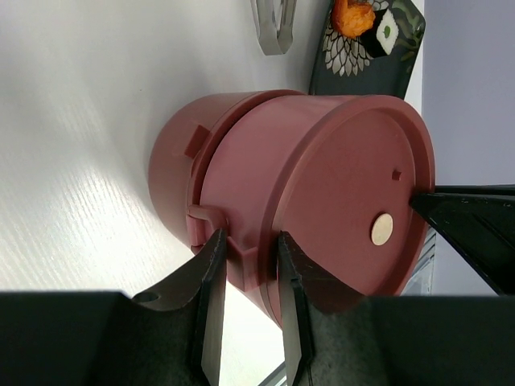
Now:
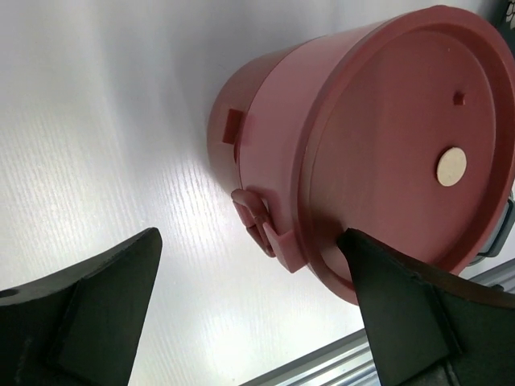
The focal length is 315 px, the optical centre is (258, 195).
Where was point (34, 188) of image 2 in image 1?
out of view
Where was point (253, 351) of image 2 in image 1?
out of view
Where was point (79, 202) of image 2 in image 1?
out of view
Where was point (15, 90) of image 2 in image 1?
out of view
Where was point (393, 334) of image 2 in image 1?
on the gripper
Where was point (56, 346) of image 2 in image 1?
on the gripper
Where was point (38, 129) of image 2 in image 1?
out of view
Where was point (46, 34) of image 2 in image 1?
out of view
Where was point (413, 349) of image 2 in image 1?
on the gripper
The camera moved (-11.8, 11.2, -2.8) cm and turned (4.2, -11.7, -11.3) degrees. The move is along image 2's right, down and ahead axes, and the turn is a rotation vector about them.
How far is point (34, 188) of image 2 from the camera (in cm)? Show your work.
Same point in image 1: out of view, so can't triangulate
Depth ≈ 22.8 cm
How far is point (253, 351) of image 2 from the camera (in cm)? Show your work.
Same point in image 1: out of view, so can't triangulate
Depth ≈ 36.0 cm
